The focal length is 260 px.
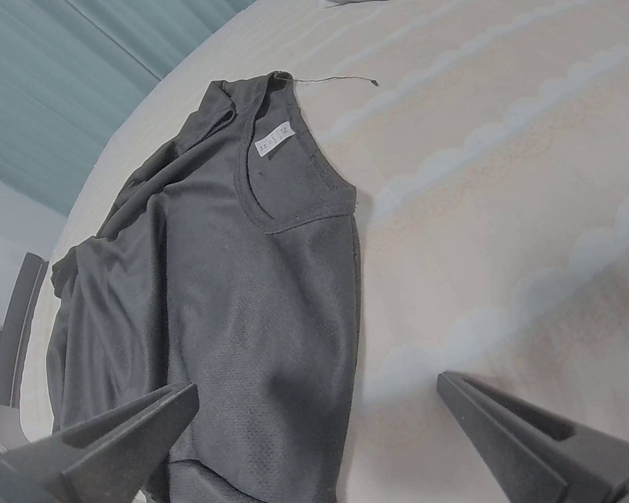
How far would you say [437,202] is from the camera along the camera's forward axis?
0.110 metres

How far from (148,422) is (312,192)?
13.0 centimetres

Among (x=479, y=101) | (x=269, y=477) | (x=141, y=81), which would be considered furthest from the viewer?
(x=141, y=81)

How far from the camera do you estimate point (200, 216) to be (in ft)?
0.674

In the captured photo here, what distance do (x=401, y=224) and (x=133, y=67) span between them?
1.839m

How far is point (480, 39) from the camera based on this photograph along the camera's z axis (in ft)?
0.446

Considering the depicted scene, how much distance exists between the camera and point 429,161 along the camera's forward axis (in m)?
0.121

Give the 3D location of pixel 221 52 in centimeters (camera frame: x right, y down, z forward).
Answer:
(-22.1, -47.3, 51.5)

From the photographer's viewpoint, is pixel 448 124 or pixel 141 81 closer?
pixel 448 124

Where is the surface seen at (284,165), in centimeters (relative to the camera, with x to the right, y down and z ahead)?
(-2.1, -5.9, 17.4)

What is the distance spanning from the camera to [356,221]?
12.8cm

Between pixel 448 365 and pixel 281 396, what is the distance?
69 millimetres

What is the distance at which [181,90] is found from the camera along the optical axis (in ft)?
1.754

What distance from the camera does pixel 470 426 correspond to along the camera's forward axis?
64 millimetres

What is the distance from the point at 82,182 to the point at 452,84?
2.540 metres

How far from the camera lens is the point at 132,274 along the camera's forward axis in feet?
0.761

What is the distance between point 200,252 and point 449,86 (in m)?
0.200

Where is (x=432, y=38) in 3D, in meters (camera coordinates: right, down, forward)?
(0.093, -0.166, 0.160)

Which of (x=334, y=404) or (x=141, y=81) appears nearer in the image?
(x=334, y=404)

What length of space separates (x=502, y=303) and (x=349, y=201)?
0.263 ft

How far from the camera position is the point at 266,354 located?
0.389 feet

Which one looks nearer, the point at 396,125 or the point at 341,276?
the point at 341,276

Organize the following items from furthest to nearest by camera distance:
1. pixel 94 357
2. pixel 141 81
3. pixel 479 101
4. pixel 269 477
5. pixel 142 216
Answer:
pixel 141 81 → pixel 142 216 → pixel 94 357 → pixel 479 101 → pixel 269 477
